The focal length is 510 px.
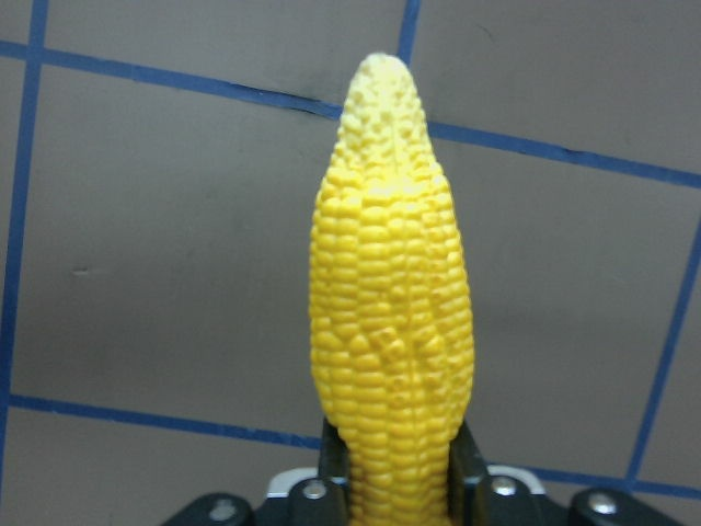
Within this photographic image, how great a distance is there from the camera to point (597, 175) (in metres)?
0.353

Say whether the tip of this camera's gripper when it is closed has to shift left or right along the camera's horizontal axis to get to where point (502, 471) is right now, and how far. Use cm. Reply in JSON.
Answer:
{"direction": "right", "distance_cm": 2.4}

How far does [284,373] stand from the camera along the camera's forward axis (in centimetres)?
36.3

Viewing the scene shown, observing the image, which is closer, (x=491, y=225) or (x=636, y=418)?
(x=491, y=225)

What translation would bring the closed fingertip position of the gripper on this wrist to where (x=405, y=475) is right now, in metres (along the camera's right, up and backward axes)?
(0.001, 0.004, 0.030)

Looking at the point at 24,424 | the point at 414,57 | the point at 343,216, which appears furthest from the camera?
the point at 24,424

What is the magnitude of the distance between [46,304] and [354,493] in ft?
0.996

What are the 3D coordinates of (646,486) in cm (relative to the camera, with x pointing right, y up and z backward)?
(22.6, -17.3, -39.1)

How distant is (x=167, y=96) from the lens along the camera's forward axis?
333 millimetres

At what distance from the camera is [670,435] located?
0.386 m

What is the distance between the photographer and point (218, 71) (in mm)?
331

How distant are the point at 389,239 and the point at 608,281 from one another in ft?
0.966

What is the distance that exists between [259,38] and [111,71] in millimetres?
99

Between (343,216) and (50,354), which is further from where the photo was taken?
(50,354)

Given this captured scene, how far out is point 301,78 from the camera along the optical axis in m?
0.334

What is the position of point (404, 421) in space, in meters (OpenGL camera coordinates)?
(0.013, -0.041, -0.129)

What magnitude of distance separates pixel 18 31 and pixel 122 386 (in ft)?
0.804

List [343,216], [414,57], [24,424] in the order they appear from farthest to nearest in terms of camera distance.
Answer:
[24,424] > [414,57] > [343,216]

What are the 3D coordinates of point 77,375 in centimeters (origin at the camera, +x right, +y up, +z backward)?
(-19.6, -8.0, -35.7)

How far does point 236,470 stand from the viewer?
1.229 ft

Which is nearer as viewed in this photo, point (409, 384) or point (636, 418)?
point (409, 384)

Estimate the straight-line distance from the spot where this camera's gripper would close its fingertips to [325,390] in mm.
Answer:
39

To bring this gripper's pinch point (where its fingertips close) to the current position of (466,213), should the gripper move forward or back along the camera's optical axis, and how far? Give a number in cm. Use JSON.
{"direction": "forward", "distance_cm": 19.1}

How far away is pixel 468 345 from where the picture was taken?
0.446ft

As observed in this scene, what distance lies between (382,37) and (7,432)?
0.382 metres

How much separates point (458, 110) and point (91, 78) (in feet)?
0.797

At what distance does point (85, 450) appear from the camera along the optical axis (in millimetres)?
368
